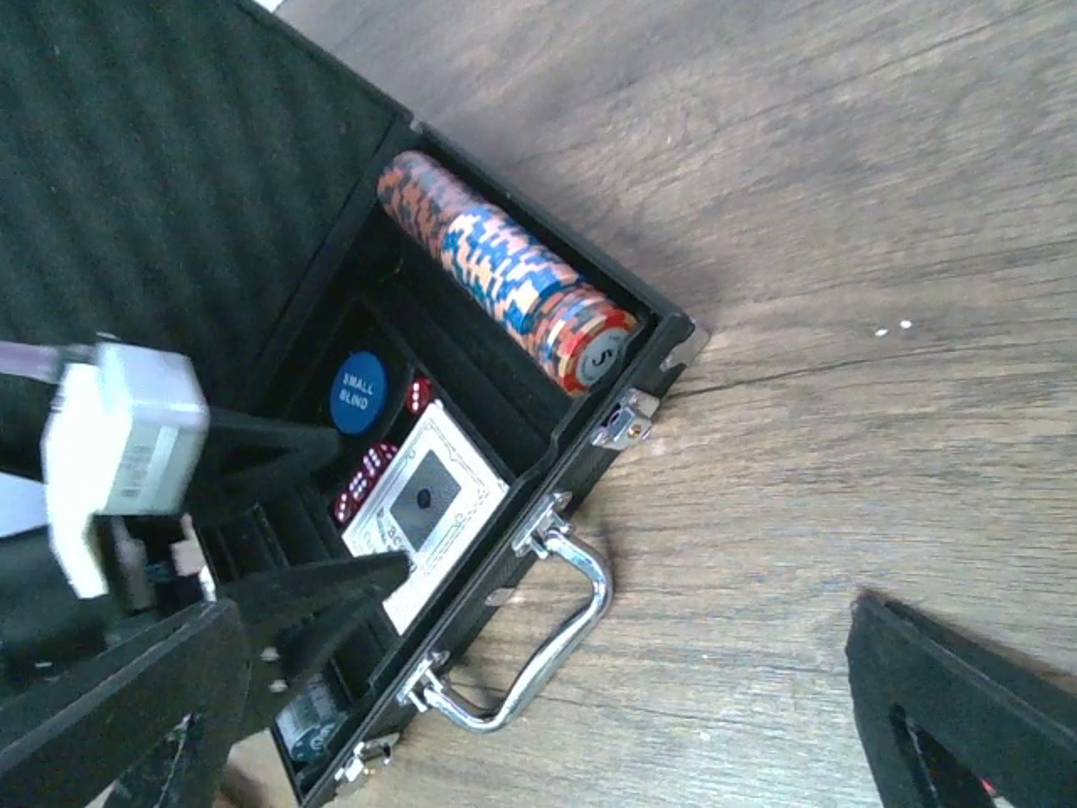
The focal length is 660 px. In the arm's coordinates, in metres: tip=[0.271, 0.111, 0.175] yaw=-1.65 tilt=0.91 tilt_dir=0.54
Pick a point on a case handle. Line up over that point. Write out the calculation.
Case handle: pixel (551, 537)
Going straight down, the gripper lands at: (834, 606)
Gap right in the image ≈ -0.099 m
Gap up in the image ≈ 0.025 m
Image right, in the arm's axes = (cos(yaw), sin(yaw)) = (cos(-1.65), sin(-1.65)) = (-0.079, -0.997)
Image up, in the arm's axes = (-sin(yaw), cos(yaw)) = (0.997, -0.079)
Move = gap right · image right + gap up · image up = -0.099 · (-0.079, -0.997) + 0.025 · (0.997, -0.079) = (0.033, 0.097) m
Target = tip + move = (0.271, 0.111) + (0.033, 0.097) = (0.304, 0.208) m
Length of the move = √(0.033² + 0.097²) = 0.102 m
Lined up before the move (within 0.02 m)? 0.102 ≥ 0.02, so no
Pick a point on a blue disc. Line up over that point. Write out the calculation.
Blue disc: pixel (357, 396)
Going straight down, the gripper lands at: (834, 606)
Gap right in the image ≈ -0.245 m
Gap up in the image ≈ 0.112 m
Image right, in the arm's axes = (cos(yaw), sin(yaw)) = (cos(-1.65), sin(-1.65)) = (-0.079, -0.997)
Image up, in the arm's axes = (-sin(yaw), cos(yaw)) = (0.997, -0.079)
Move = gap right · image right + gap up · image up = -0.245 · (-0.079, -0.997) + 0.112 · (0.997, -0.079) = (0.131, 0.235) m
Target = tip + move = (0.271, 0.111) + (0.131, 0.235) = (0.402, 0.346) m
Length of the move = √(0.131² + 0.235²) = 0.269 m
Lined up before the move (within 0.02 m)? 0.269 ≥ 0.02, so no
